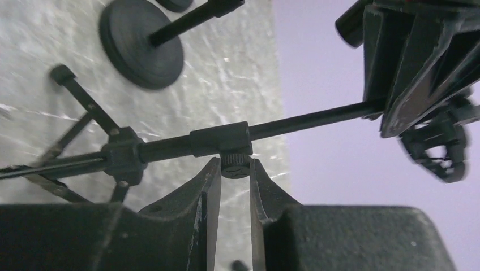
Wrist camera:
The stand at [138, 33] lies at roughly 288 millimetres from the camera.
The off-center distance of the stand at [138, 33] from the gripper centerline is 119 millimetres to the left.
